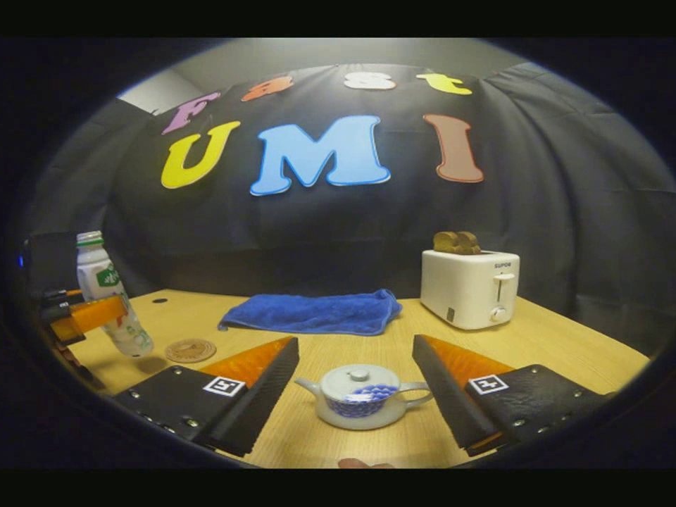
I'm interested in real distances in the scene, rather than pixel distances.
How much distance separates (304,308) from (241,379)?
13.90 inches

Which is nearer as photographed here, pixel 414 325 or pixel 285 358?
pixel 285 358

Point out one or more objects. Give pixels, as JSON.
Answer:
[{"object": "wooden table", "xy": [546, 356]}]

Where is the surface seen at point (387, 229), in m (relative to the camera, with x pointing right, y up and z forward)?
(0.124, 0.067, 0.546)

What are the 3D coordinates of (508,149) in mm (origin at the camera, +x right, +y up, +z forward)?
(503, 356, 449)

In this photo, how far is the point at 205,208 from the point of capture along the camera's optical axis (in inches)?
23.61

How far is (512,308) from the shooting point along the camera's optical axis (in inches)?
12.28

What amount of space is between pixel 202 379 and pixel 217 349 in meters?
0.297

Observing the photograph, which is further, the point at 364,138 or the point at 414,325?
the point at 364,138

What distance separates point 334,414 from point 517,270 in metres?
0.369

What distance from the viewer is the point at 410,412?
0.158 meters

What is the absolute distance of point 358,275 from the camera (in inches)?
22.68

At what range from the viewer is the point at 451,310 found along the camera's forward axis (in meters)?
0.361

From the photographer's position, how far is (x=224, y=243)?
0.607 m

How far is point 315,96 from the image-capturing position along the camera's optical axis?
554mm

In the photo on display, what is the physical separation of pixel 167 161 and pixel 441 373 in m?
0.998

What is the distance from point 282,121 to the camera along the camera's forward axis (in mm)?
568

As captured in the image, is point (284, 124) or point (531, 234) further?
point (284, 124)
